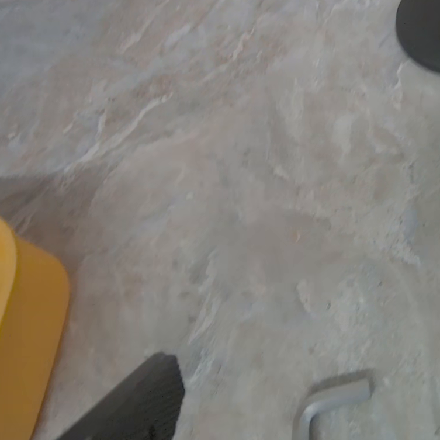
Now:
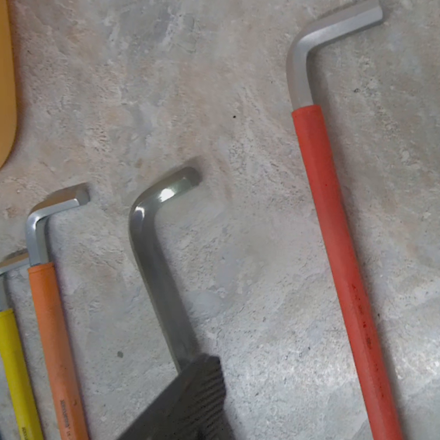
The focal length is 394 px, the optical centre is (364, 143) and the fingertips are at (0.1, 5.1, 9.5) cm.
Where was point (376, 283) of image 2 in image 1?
out of view
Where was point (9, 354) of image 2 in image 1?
out of view
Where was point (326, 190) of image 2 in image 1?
out of view
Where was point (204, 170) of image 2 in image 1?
out of view
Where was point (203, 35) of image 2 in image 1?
[225, 380]
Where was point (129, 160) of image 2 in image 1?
out of view
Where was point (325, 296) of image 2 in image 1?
out of view
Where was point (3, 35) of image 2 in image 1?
[53, 356]
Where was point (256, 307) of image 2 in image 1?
out of view
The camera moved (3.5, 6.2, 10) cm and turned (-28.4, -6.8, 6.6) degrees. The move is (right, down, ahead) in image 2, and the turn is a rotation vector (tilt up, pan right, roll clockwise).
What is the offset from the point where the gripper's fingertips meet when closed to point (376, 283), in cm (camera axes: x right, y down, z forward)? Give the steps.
In image 1: out of view, so can't triangulate
Estimated depth ≈ 18.4 cm
Right of the camera ≈ 0.6 cm
Down from the camera ≈ 6.1 cm
Offset = (right, down, depth) − fingertips = (0.6, 6.1, 18.4) − (0.1, 5.1, 9.5) = (0.5, 1.0, 8.9) cm
Is that point where the fingertips would close? no
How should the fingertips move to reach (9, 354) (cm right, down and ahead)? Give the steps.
In image 1: out of view, so can't triangulate
Estimated depth ≈ 22.5 cm
Right of the camera ≈ -20.3 cm
Down from the camera ≈ 11.2 cm
Offset = (right, down, depth) − fingertips = (-20.3, 11.2, 22.5) − (0.1, 5.1, 9.5) = (-20.4, 6.1, 13.0) cm
Is that point where the fingertips would close? no
